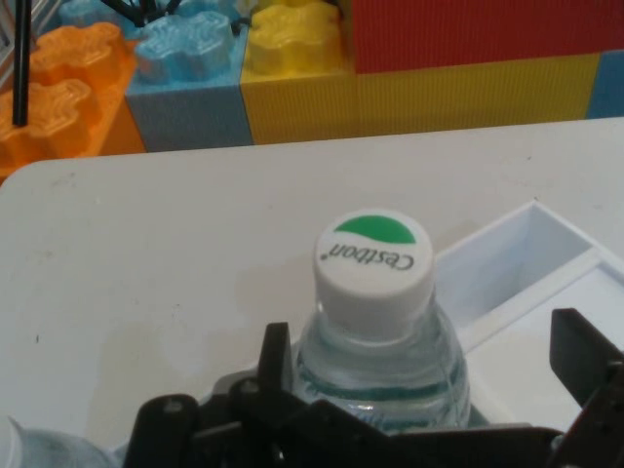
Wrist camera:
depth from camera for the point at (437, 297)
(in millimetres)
311 mm.

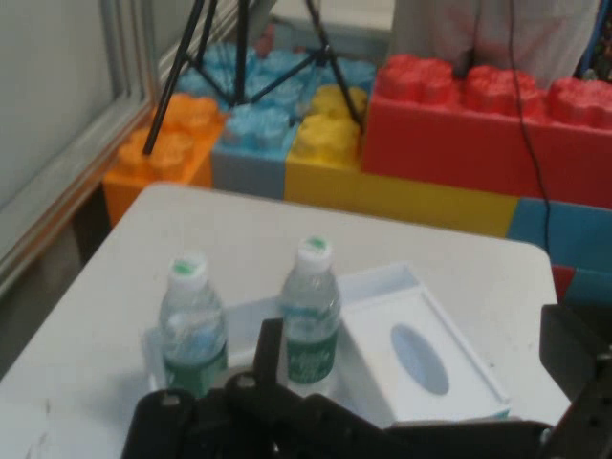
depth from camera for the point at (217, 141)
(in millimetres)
1172 mm.

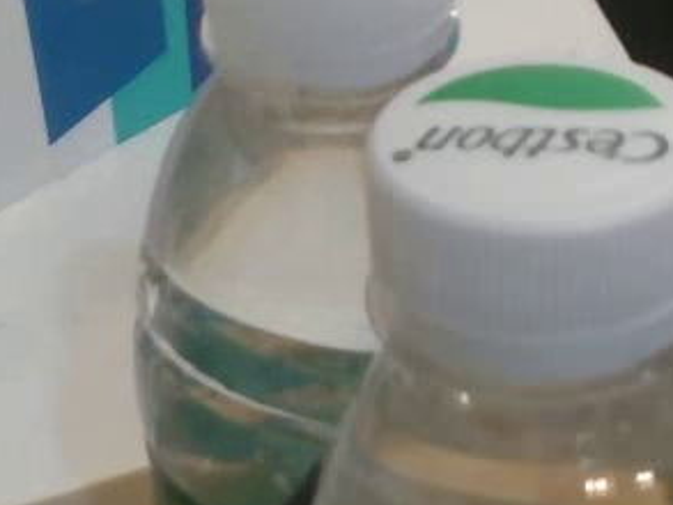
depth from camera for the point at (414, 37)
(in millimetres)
163 mm.

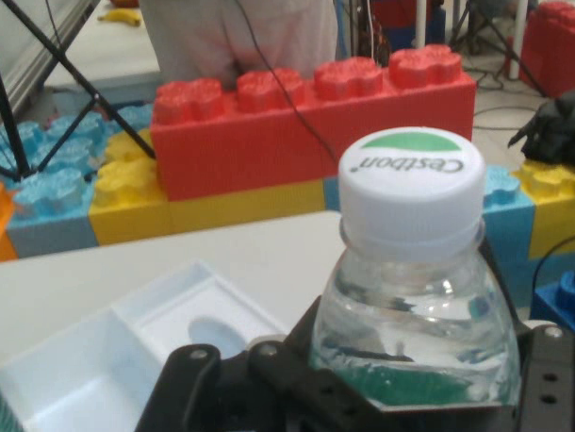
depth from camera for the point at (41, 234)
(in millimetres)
1078 mm.

